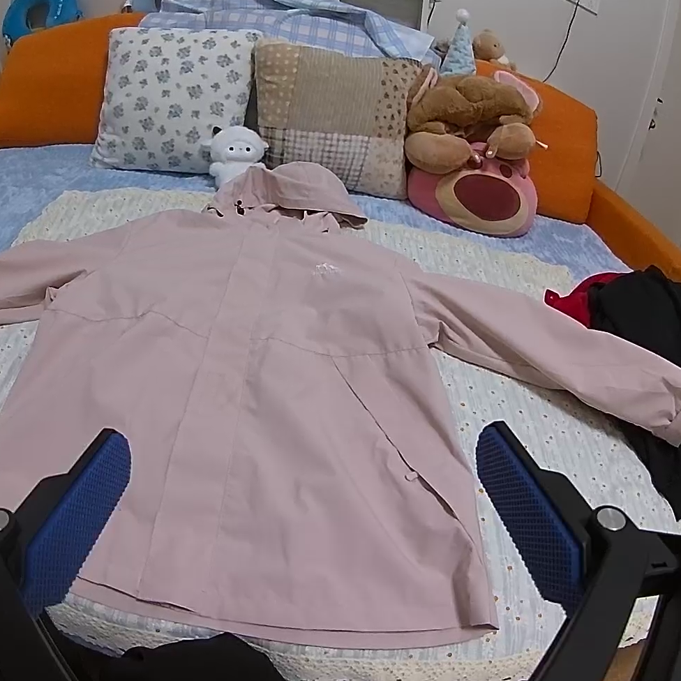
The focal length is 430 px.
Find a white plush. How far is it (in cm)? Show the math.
Position in the image: (236, 148)
Endpoints: (210, 164), (257, 134)
Size in pixels = sqrt((257 - 210)^2 + (164 - 134)^2) = 56 px
Real size ≈ 12.9 cm
Distance from the camera = focal length * real size / size in pixels = 430 * 12.9 / 56 = 99.1 cm
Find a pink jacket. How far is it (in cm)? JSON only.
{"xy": [298, 500], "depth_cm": 37.2}
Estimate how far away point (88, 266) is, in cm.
59.2
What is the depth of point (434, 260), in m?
0.803
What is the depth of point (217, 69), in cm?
89.5
